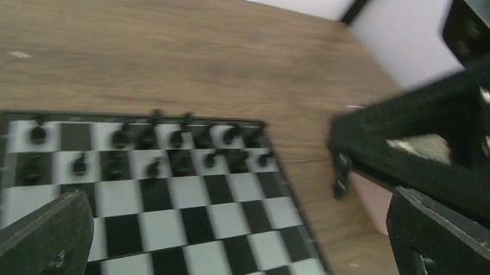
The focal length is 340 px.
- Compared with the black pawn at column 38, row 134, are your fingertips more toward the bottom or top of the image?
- bottom
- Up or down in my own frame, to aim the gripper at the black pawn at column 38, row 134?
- down
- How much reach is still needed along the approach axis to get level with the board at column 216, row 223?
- about 15.1 centimeters
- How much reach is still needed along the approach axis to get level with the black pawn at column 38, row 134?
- about 16.9 centimeters
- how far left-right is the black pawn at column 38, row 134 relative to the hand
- 17.0 centimeters left
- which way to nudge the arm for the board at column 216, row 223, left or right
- left
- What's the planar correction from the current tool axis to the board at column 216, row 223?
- 2.0 centimeters left, 16.5 centimeters down
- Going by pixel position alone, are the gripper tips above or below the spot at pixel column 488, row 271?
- above
